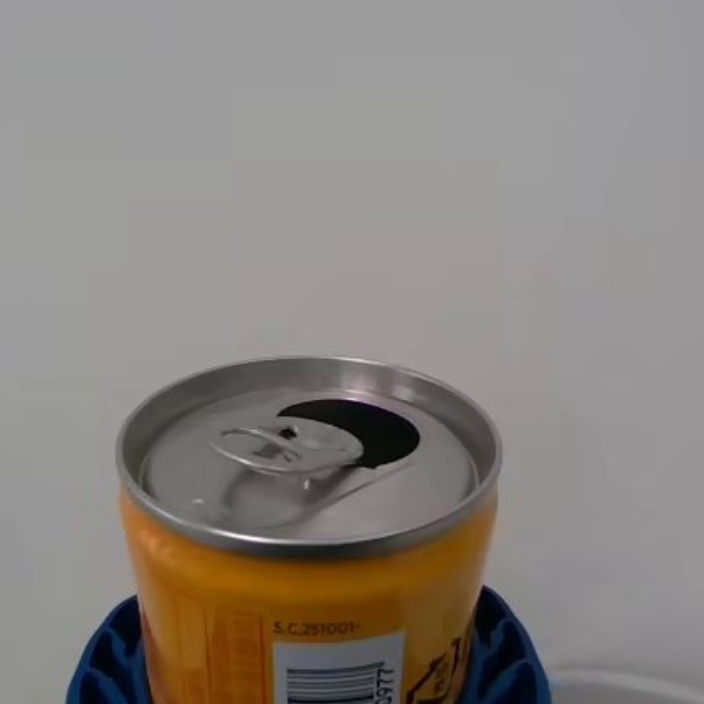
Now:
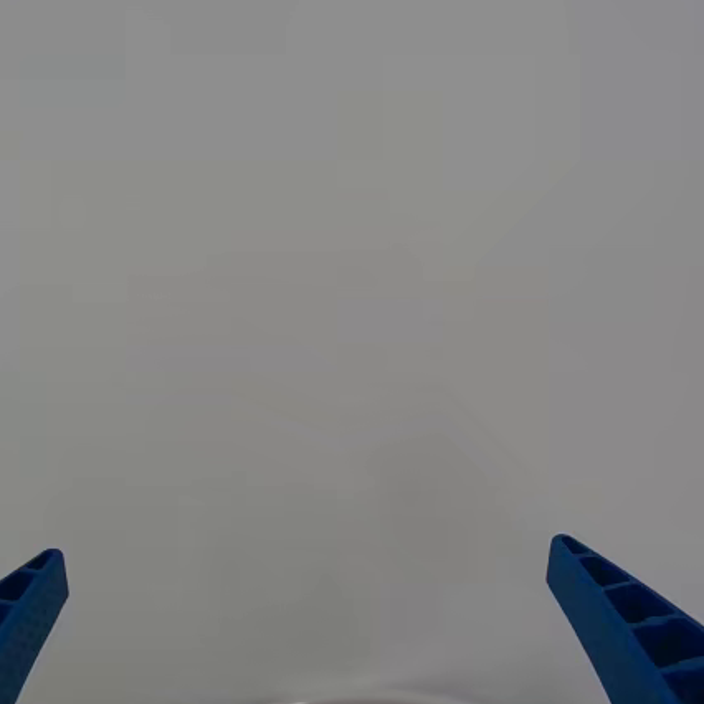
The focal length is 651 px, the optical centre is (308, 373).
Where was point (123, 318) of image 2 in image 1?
[217, 344]
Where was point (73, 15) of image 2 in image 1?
[125, 54]
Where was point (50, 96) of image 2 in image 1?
[115, 138]
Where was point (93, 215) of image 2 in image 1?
[173, 248]
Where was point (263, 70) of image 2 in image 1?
[321, 72]
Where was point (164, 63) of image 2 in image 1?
[221, 84]
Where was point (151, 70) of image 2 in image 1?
[209, 94]
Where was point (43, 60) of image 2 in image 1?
[103, 104]
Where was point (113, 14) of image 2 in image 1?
[163, 45]
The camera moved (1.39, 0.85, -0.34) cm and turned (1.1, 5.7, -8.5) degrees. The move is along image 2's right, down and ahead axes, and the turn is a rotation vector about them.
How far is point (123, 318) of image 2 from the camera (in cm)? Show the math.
Match in image 1: (217, 344)
Lens distortion: small
Without the rotation = (217, 344) rotated by (-1.1, -5.7, 8.5) degrees = (155, 338)
Parallax in x = 155 − 123 = 32 px
Pixels from centre = 155 − 308 = -153 px
Depth = (focal length × move right − pixels from centre × move ahead) / parallax = (651 × 1.39 − (-153) × (-0.34)) / 32 = (904.89 − 52.02) / 32 = 852.87 / 32 = 26.7 cm
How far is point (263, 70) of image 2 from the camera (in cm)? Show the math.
Match in image 1: (321, 72)
Lens distortion: small
Without the rotation = (321, 72) rotated by (-1.1, -5.7, 8.5) degrees = (300, 88)
Parallax in x = 300 − 263 = 37 px
Pixels from centre = 300 − 308 = -8 px
Depth = (focal length × move right − pixels from centre × move ahead) / parallax = (651 × 1.39 − (-8) × (-0.34)) / 37 = (904.89 − 2.72) / 37 = 902.17 / 37 = 24.4 cm
